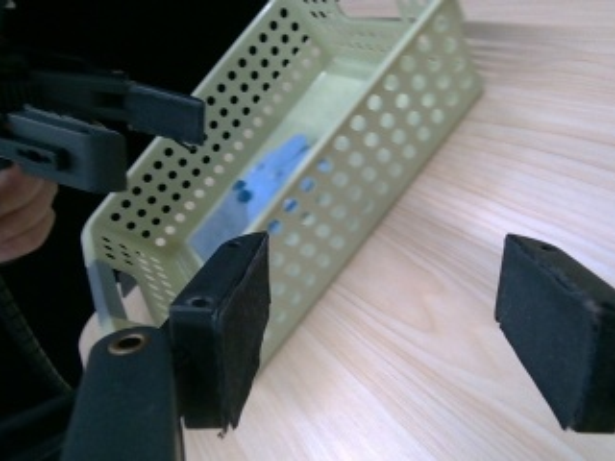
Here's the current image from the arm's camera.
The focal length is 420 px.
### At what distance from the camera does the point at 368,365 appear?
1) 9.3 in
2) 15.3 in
1

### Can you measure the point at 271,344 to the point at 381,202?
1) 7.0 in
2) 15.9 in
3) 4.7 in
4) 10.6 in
3

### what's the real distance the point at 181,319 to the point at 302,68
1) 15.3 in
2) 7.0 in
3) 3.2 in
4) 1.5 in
1

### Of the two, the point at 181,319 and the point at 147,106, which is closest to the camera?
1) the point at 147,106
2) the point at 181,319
2

